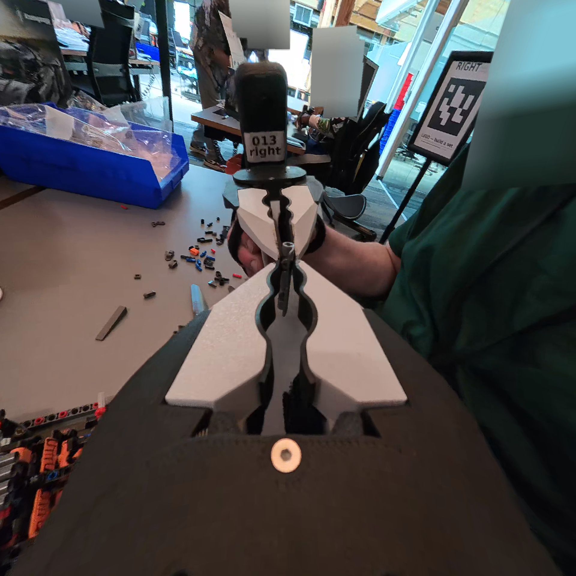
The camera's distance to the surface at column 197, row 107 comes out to 4.648 metres.
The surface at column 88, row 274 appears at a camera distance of 0.347 metres.
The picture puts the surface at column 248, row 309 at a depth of 0.094 metres.
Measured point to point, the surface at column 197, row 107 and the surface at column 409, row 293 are 5.866 metres apart.
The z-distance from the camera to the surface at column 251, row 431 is 0.250 metres.
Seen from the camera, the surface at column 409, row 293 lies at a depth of 0.322 metres.
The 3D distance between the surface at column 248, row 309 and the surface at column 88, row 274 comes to 0.371 metres.
